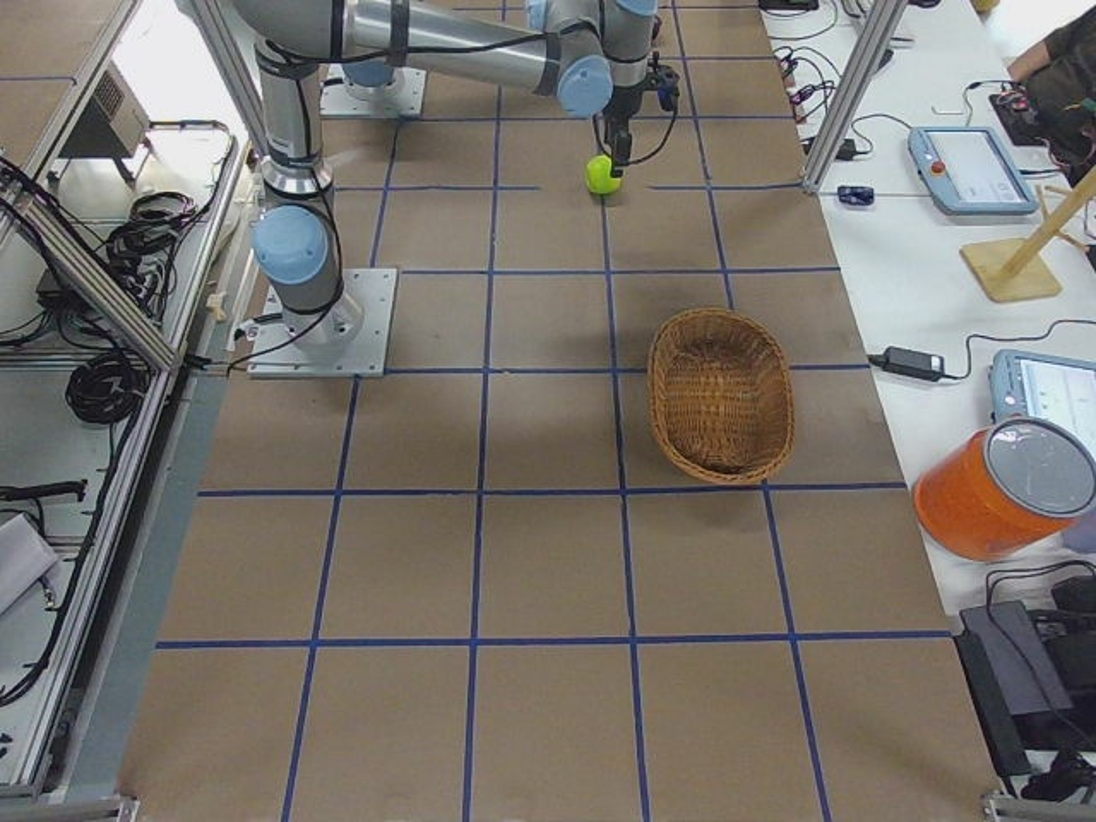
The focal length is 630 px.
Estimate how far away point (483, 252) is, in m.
1.33
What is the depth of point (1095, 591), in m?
0.95
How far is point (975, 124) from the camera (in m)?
1.64
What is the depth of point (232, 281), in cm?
230.4
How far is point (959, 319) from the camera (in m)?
1.33
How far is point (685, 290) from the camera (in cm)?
127.4
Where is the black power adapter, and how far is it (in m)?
(920, 365), 1.253 m
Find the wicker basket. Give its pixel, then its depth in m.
(721, 394), 1.132 m
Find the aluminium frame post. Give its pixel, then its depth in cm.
(874, 38), 110.5 cm
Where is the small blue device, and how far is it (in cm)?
(850, 194), 149.2 cm
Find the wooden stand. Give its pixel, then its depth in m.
(1014, 269), 1.365 m
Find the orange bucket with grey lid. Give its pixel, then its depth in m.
(999, 488), 0.925 m
